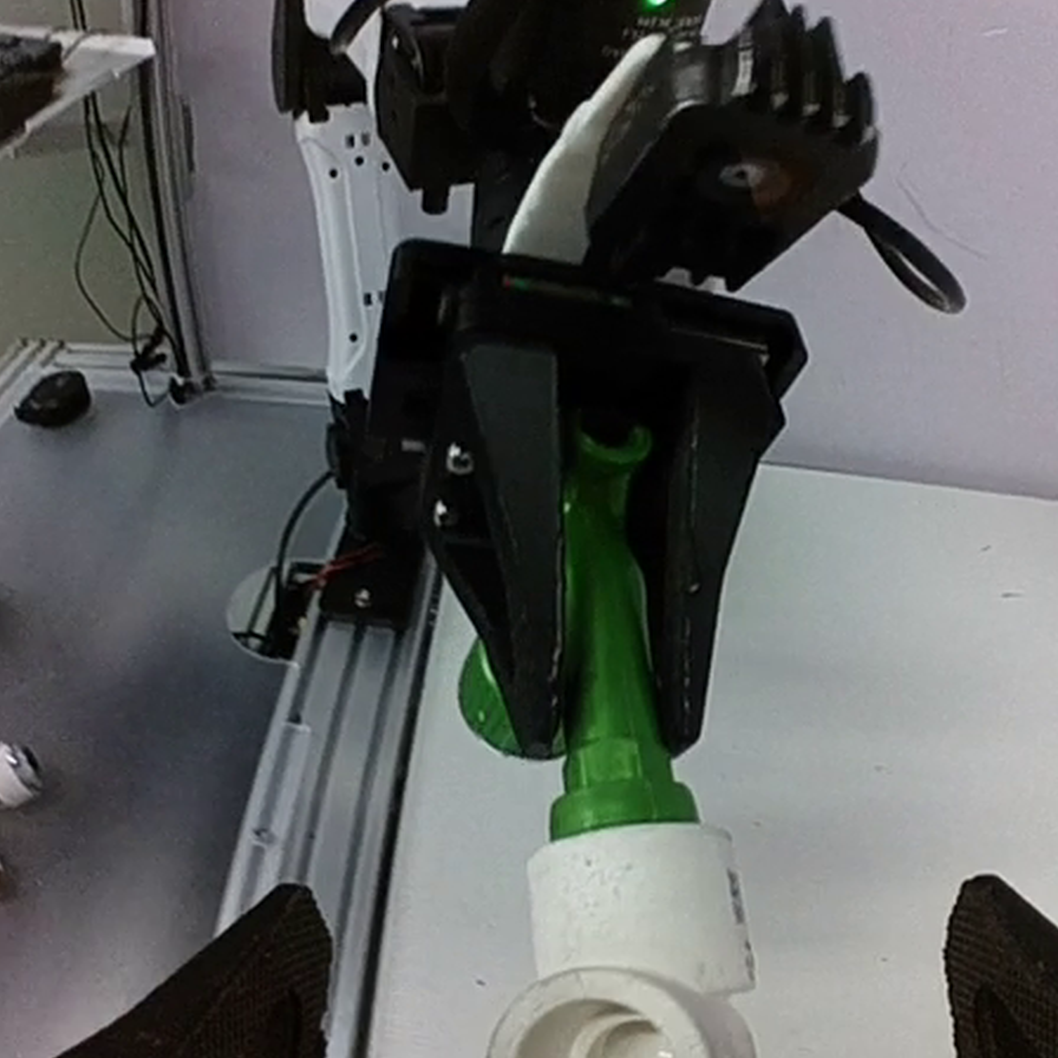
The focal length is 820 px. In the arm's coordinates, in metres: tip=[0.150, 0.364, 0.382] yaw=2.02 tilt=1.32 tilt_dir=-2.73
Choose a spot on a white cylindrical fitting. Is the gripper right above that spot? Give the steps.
White cylindrical fitting: at (643, 896)
Where the gripper would land: (637, 961)
Error right in the picture ~ 0.001 m
Error up in the picture ~ 0.012 m
Picture right, in the arm's axes = (cos(yaw), sin(yaw)) = (cos(2.02), sin(2.02)) = (-0.434, 0.901)
Picture up, in the arm's axes = (-sin(yaw), cos(yaw)) = (-0.901, -0.434)
Move = error right * picture right + error up * picture up = 0.001 * (-0.434, 0.901) + 0.012 * (-0.901, -0.434) = (-0.011, -0.004) m
New position = tip + move = (0.150, 0.364) + (-0.011, -0.004) = (0.139, 0.360) m
Length of the move = sqrt((-0.011)**2 + (-0.004)**2) = 0.012 m
Lined up (within 0.02 m)? 0.012 < 0.02, so yes
